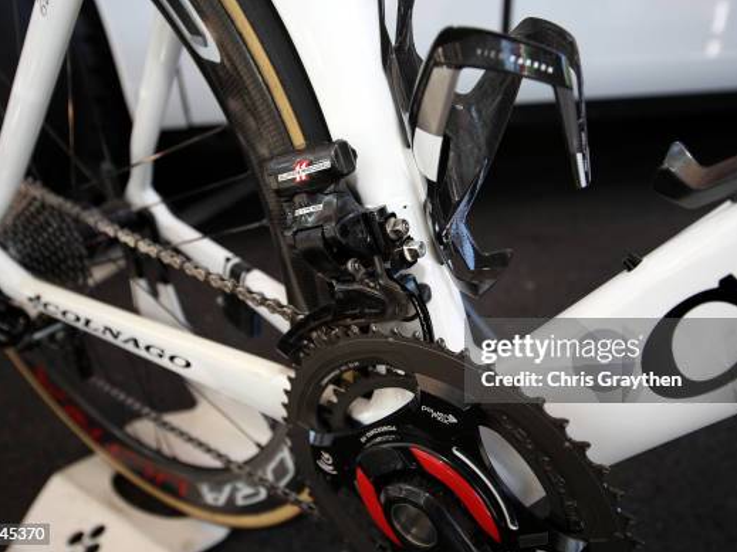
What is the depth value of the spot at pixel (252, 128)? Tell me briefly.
Estimated at 57.9 centimeters.
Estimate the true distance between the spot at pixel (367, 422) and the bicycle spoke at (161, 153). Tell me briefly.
Approximately 27.2 centimeters.
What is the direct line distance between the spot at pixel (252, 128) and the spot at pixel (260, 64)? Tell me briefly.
Around 3.9 centimeters, point to point.
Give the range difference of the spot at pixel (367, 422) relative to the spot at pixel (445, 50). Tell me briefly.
The spot at pixel (367, 422) is farther by 9.3 centimeters.
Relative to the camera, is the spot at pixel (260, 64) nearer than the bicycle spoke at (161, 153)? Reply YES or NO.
YES
